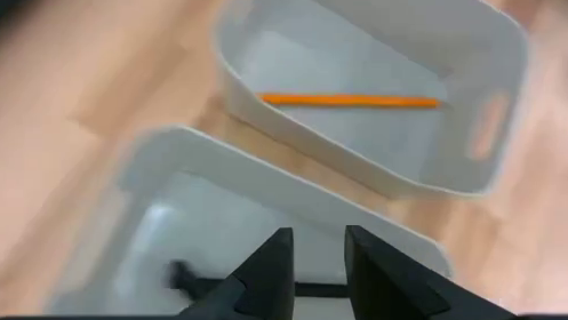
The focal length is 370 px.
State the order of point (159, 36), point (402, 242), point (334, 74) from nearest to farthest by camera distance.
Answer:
1. point (402, 242)
2. point (159, 36)
3. point (334, 74)

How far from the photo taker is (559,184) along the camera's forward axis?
0.342 metres

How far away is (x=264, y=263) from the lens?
0.259 ft

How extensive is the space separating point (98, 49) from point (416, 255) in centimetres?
25.7

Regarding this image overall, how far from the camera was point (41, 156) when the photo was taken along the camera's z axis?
0.797 feet

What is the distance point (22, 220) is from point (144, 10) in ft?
0.556

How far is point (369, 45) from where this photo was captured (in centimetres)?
32.0

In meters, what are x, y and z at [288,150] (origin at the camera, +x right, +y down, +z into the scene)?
(0.004, -0.007, 0.285)

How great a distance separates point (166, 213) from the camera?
0.829ft

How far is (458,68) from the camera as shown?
12.25 inches

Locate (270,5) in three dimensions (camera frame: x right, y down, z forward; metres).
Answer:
(-0.011, -0.122, 0.299)

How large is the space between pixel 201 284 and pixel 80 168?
112 millimetres

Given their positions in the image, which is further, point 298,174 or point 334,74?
point 334,74

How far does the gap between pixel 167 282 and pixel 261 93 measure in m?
0.152

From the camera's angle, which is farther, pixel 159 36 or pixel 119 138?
pixel 159 36

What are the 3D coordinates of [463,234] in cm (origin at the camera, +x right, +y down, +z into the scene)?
(15.0, 6.3, 30.6)

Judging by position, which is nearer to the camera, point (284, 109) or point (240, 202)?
point (240, 202)

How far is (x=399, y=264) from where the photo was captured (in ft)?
0.256

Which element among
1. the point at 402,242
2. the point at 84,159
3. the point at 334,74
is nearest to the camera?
the point at 402,242

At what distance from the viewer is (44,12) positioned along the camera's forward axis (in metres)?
0.263

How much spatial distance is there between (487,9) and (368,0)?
0.086 m

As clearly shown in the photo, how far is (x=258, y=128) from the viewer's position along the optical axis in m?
0.280

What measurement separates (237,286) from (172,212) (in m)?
0.198
